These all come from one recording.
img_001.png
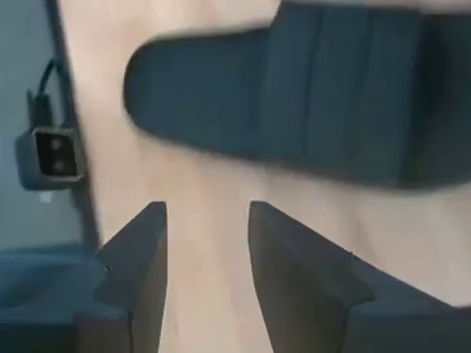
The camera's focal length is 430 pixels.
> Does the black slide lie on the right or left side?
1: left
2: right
2
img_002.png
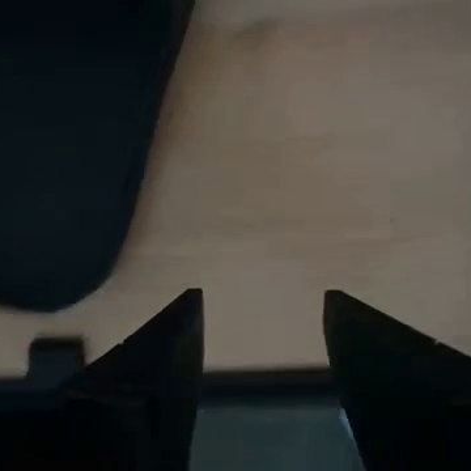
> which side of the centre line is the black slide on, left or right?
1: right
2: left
2
